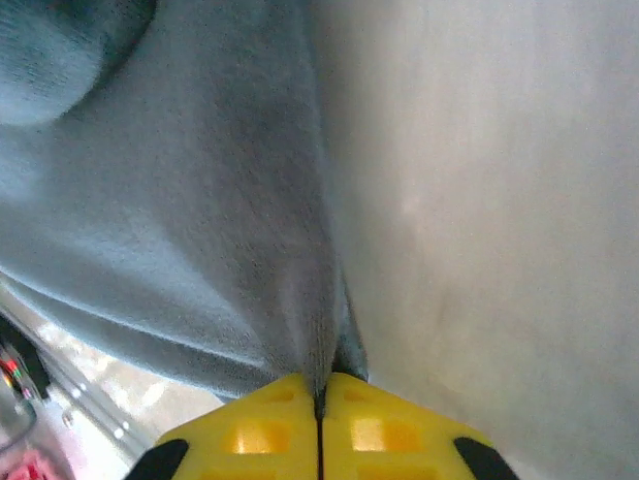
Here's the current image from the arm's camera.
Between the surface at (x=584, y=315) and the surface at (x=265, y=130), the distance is 2.6 in.
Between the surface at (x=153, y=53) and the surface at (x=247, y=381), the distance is 3.7 in.
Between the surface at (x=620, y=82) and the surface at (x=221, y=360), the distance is 4.7 in.
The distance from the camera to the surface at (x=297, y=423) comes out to 2.7 in.
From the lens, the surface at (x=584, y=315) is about 2.4 in away.
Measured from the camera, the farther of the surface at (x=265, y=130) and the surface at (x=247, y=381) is the surface at (x=247, y=381).
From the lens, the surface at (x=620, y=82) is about 1.9 in away.
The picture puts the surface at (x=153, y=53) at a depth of 3.6 in.
